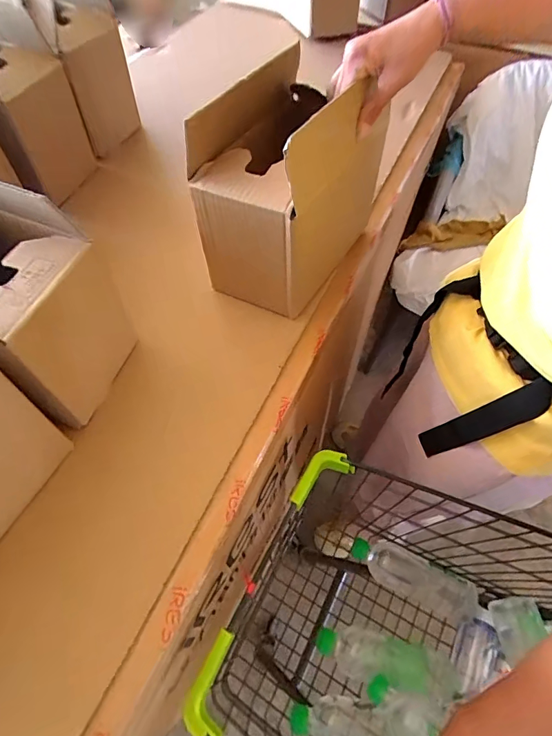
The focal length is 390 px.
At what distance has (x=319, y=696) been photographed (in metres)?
0.57

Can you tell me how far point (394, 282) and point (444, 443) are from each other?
632mm

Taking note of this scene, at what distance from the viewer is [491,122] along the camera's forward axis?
975 mm

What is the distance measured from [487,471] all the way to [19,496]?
1.668 feet

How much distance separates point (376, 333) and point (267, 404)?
0.84m

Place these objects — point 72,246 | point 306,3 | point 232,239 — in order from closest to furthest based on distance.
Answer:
1. point 72,246
2. point 232,239
3. point 306,3

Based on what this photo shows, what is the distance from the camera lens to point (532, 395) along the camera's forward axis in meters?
0.38

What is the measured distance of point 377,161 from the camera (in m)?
0.53

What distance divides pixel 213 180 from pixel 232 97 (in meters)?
0.09

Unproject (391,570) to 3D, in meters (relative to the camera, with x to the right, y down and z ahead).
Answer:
(0.186, 0.327, 0.636)

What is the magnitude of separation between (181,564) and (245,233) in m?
0.36

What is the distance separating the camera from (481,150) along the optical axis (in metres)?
1.00

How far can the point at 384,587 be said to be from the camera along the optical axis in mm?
663

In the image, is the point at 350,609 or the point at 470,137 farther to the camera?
the point at 470,137

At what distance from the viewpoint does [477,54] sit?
917mm

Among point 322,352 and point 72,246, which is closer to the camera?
point 72,246

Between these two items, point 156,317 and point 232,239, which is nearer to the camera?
point 232,239

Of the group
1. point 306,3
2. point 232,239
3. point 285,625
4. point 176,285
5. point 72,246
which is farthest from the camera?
point 306,3

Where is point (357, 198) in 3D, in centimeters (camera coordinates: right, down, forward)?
(11.2, -23.2, 54.0)

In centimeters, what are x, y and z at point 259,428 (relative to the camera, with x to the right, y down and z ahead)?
(-1.8, 6.9, 44.8)

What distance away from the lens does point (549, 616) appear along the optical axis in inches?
24.59

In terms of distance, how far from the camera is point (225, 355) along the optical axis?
0.65 metres

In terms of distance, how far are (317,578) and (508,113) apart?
3.742 ft
